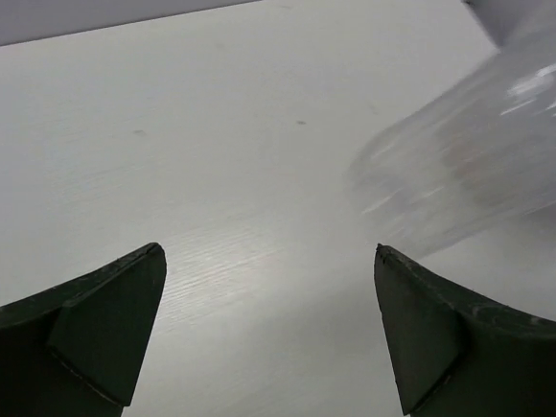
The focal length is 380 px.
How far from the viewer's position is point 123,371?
11.1cm

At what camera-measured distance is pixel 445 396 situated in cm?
8.3

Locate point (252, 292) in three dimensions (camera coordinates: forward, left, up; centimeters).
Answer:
(41.5, 2.8, -9.3)

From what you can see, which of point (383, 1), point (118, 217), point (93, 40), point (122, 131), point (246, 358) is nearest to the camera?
point (246, 358)

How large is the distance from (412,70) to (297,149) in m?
0.239

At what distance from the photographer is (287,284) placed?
16.74 inches

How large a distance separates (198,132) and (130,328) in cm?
38.2

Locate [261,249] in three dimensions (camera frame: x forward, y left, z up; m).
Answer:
(0.434, 0.019, -0.048)

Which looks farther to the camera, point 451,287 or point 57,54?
point 57,54

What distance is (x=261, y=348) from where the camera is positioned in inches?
15.62

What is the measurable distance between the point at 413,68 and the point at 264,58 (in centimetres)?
23.2

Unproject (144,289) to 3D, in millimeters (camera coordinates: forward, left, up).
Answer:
(127, 45, -27)

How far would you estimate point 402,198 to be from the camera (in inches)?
19.25

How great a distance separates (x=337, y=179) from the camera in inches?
19.00

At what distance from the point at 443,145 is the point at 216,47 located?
13.60 inches

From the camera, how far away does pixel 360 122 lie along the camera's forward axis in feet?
1.708

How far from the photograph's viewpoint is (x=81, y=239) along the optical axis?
403 millimetres

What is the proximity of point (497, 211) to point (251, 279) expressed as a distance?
34.8cm

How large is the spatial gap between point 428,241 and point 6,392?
0.473 m

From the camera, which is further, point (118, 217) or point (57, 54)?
point (57, 54)

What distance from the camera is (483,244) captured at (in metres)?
0.485

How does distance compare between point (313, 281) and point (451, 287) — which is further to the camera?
point (313, 281)

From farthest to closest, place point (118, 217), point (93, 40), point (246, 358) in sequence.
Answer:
1. point (93, 40)
2. point (118, 217)
3. point (246, 358)
